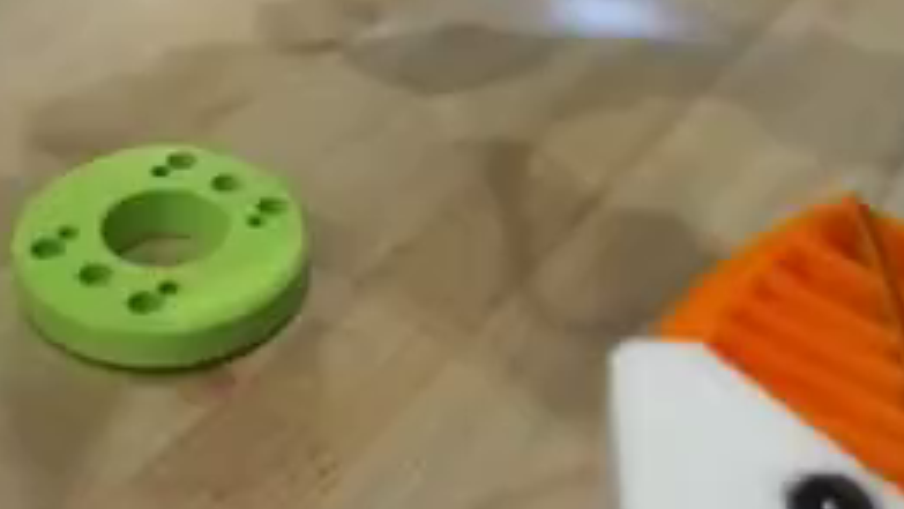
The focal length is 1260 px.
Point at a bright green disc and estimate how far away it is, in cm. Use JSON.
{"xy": [174, 206], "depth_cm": 40.8}
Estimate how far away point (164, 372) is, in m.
0.37
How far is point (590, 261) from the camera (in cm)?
44.0
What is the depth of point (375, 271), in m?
0.42
